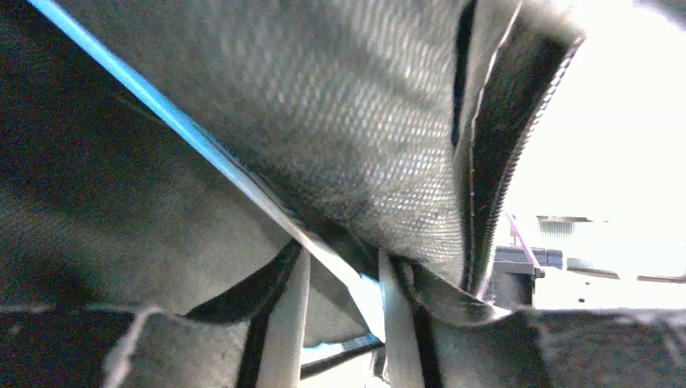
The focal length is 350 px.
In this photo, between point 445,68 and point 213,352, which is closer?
point 213,352

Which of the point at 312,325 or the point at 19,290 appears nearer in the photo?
the point at 19,290

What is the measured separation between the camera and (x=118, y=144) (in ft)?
0.399

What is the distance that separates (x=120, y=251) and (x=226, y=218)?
0.170ft

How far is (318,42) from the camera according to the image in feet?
0.217

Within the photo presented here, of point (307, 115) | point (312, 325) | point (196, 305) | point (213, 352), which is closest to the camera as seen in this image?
point (213, 352)

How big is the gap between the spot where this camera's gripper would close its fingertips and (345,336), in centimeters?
16.1

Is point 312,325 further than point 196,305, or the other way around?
point 312,325

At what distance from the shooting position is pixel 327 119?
0.076m

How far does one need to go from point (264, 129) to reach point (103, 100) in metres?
0.076

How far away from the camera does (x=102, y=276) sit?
12.0 cm

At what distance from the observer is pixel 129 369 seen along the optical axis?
0.033 metres

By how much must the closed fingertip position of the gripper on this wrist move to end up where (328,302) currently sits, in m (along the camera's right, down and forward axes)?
(-0.012, 0.059, 0.103)

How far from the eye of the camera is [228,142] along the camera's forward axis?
0.262ft

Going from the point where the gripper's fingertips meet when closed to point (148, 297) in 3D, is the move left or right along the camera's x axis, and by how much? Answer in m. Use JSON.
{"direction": "left", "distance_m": 0.076}

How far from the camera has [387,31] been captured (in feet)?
0.226

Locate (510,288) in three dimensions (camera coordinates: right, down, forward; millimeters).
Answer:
(159, 92, 343)

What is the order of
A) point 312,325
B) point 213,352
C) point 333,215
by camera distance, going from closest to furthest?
point 213,352 → point 333,215 → point 312,325

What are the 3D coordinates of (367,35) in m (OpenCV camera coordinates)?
(0.004, -0.031, 0.068)

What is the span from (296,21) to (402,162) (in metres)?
0.040

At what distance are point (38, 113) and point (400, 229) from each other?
11.0 cm

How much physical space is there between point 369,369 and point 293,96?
1.090 feet

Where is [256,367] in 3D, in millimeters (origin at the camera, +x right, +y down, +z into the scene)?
(-17, 32, 64)

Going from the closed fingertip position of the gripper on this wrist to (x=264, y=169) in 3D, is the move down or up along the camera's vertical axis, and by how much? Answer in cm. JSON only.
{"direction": "up", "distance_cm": 2.5}

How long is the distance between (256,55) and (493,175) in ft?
0.237

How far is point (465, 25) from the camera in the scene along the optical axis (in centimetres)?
7.4

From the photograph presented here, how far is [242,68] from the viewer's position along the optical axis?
0.221 ft
